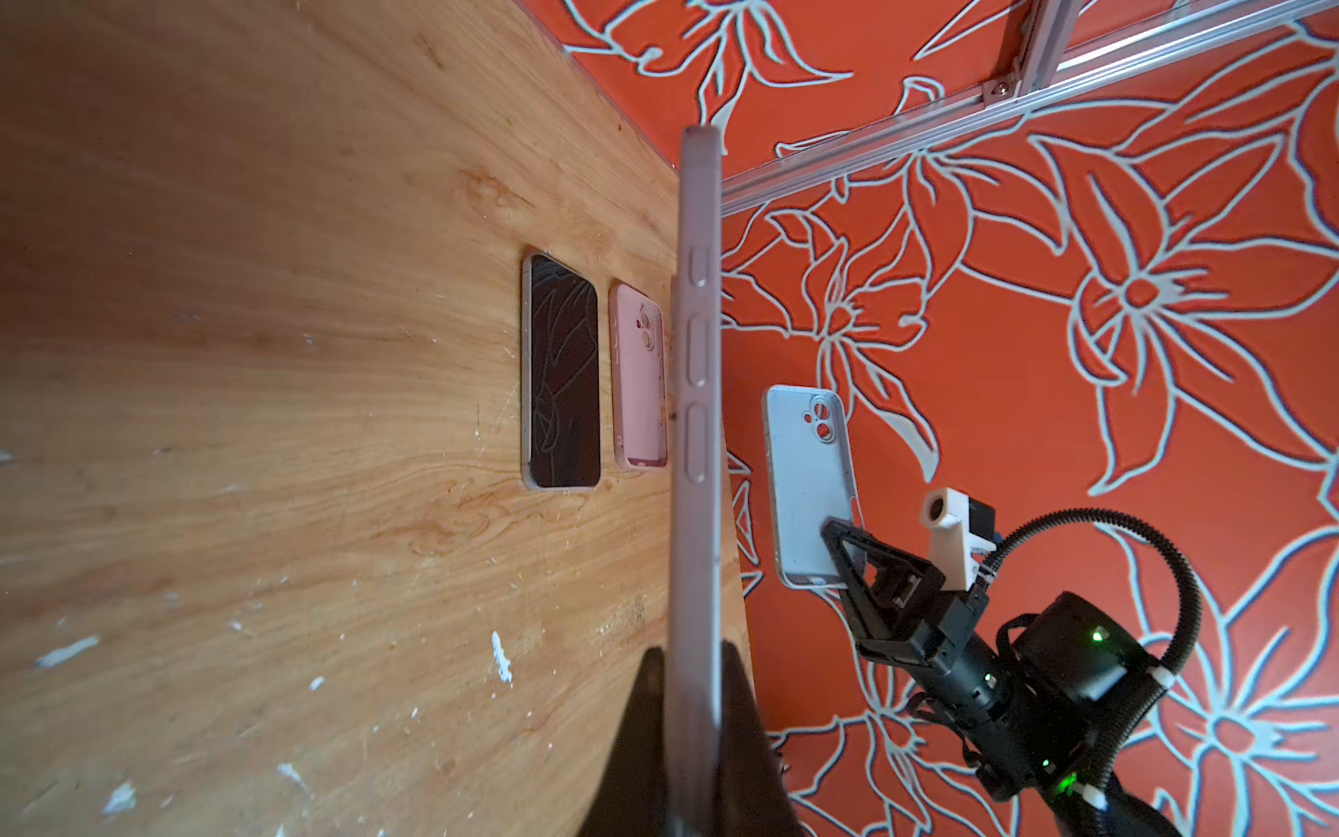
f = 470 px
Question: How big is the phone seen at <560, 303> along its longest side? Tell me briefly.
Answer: 14.7 cm end to end.

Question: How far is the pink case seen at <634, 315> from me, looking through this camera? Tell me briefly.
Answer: About 42.5 cm.

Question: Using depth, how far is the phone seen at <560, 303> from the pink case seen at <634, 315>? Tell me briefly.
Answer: They're about 10.7 cm apart.

